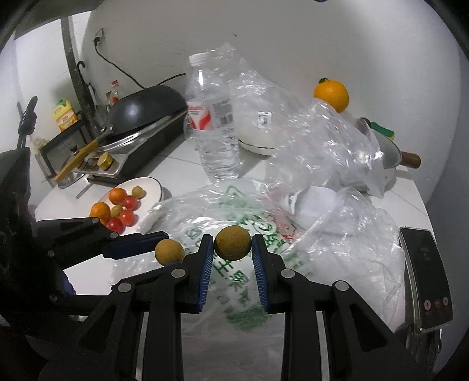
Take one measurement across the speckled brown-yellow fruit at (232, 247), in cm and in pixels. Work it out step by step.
Physical size: about 2.5 cm
Edge pixels: (232, 225), (232, 261)
Apparent size = 261 - 225 = 36 px
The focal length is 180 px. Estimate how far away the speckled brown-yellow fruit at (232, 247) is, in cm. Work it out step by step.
Distance = focal length * physical size / apparent size = 180 * 2.5 / 36 = 12.5 cm
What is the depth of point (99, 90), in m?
0.738
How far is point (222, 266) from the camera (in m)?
0.208
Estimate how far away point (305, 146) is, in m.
0.195
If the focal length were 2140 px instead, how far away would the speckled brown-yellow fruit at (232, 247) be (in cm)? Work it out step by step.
Distance = focal length * physical size / apparent size = 2140 * 2.5 / 36 = 148.6 cm
